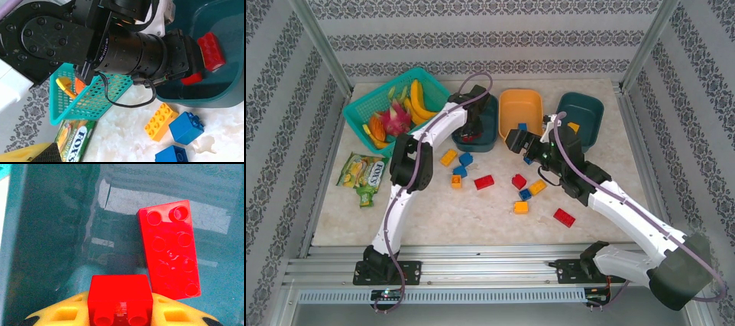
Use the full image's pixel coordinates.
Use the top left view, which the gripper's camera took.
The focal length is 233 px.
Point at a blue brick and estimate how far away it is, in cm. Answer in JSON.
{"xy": [185, 127], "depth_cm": 35.3}
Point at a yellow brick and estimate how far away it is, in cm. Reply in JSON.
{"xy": [160, 121], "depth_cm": 40.8}
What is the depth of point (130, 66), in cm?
26.3
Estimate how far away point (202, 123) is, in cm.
37.2
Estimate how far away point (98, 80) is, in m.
0.467
